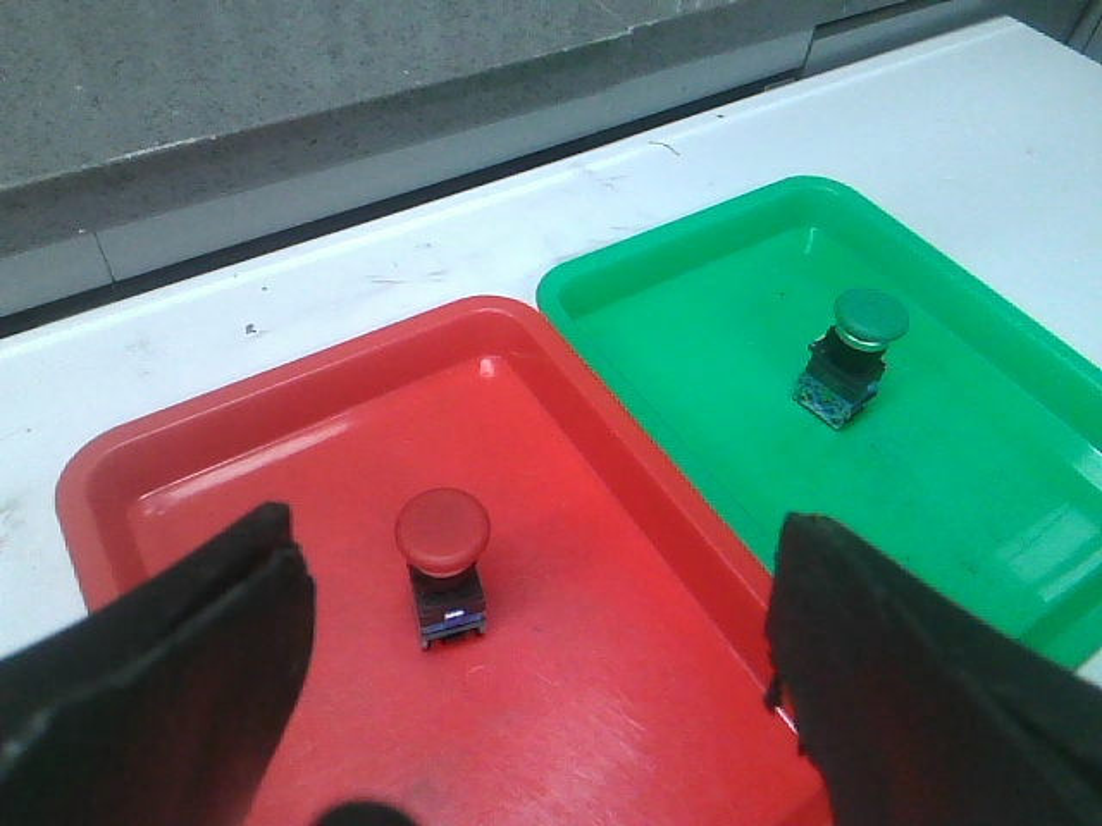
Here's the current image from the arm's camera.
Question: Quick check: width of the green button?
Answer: 37 millimeters

